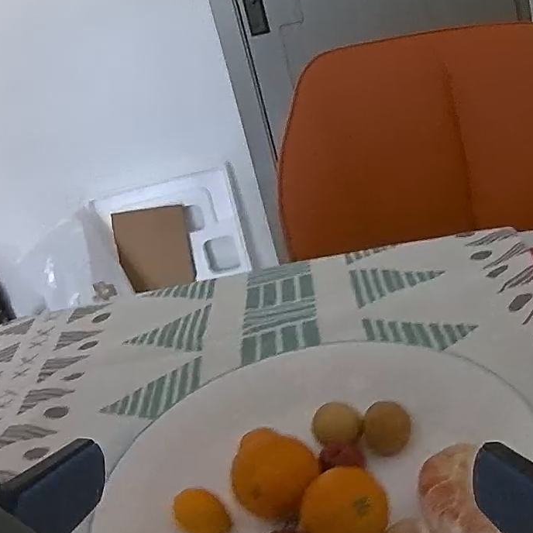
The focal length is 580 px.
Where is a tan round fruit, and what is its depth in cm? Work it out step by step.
Position in the image: (386, 425)
Endpoints: (387, 401), (387, 455)
Size in pixels = 455 - 401 = 54 px
Actual size ≈ 2.7 cm
Distance from the camera = focal length * actual size / size in pixels = 580 * 2.7 / 54 = 29.0 cm
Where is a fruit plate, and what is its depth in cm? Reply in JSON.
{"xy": [455, 401], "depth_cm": 27.0}
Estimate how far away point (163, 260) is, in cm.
174.9
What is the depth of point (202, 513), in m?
0.256
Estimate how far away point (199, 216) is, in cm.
171.5
